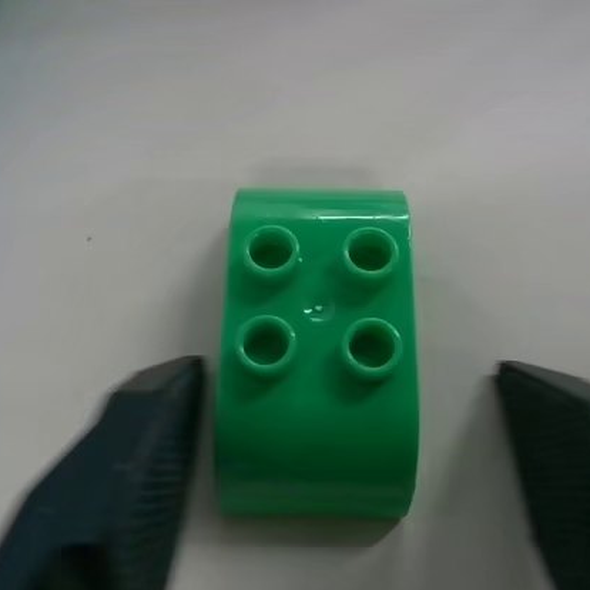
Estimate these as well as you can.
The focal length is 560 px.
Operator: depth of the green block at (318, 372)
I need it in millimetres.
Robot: 83 millimetres
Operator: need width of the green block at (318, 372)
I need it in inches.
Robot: 1.2 inches
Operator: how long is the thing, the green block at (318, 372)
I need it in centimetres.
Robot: 5.4 centimetres
